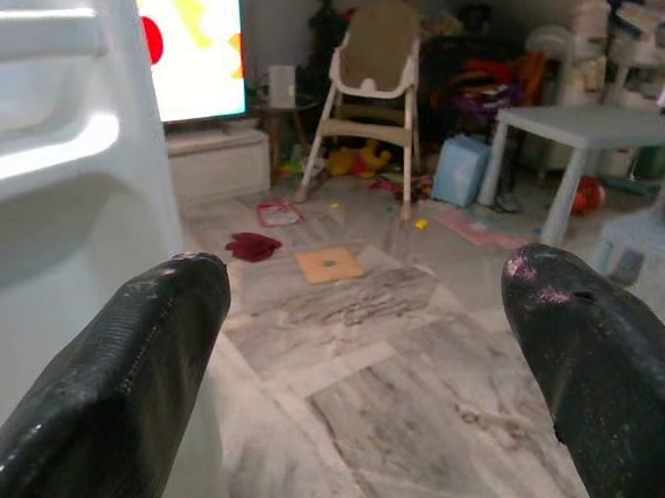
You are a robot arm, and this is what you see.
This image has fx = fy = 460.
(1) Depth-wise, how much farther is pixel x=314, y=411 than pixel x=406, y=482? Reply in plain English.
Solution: The gap is 15.2 centimeters.
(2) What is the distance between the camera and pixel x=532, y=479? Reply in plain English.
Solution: Close to 97.4 centimeters.
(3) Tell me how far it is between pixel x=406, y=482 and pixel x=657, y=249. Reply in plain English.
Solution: Just about 99.7 centimeters.
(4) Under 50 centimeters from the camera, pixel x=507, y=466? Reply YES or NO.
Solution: NO
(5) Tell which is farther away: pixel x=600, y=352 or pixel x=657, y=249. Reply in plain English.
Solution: Pixel x=657, y=249 is deeper.
